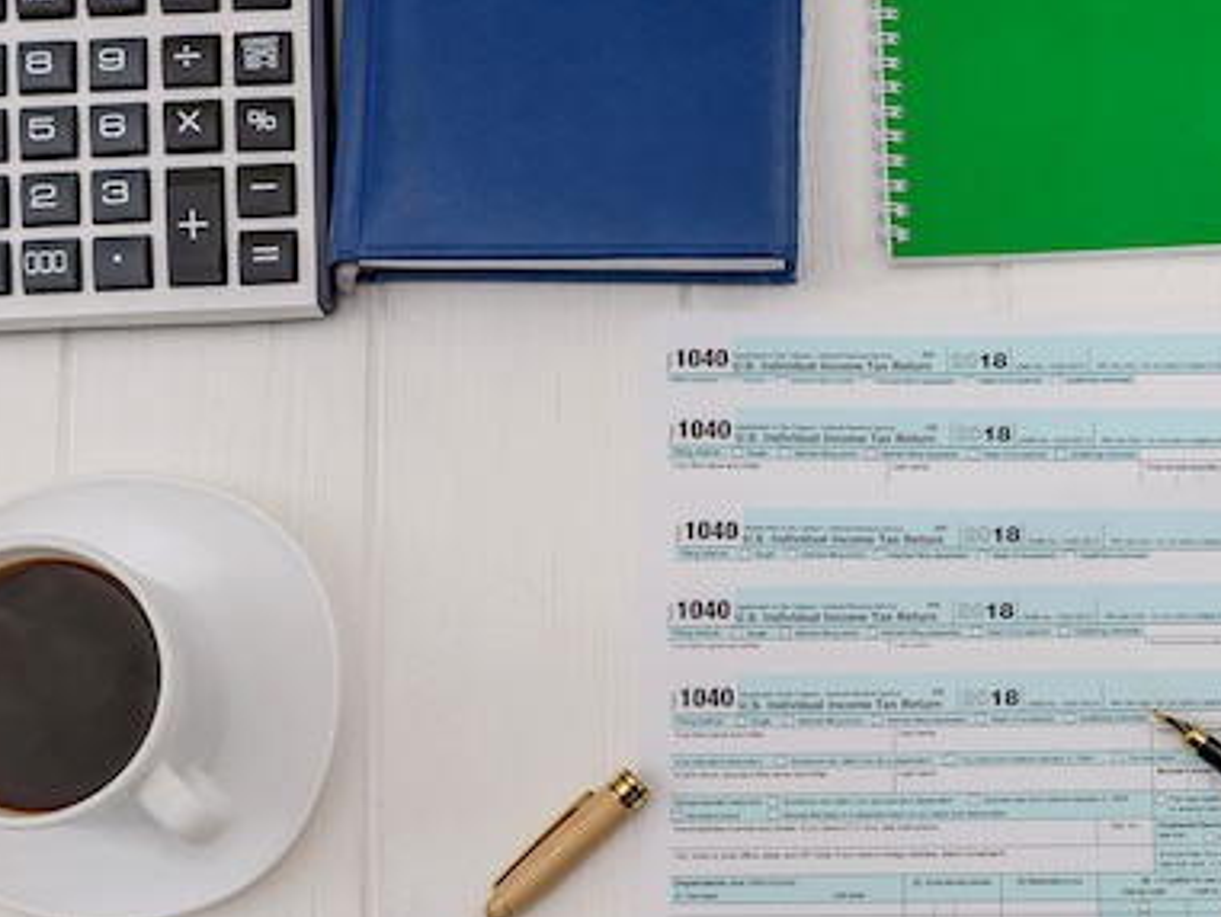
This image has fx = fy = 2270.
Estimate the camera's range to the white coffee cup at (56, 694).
That's 25.5in.

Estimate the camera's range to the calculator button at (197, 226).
That's 28.0in.

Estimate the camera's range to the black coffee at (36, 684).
That's 25.4in.

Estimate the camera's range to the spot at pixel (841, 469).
That's 28.9in.

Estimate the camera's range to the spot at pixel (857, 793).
That's 28.3in.

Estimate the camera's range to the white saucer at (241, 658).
That's 27.2in.

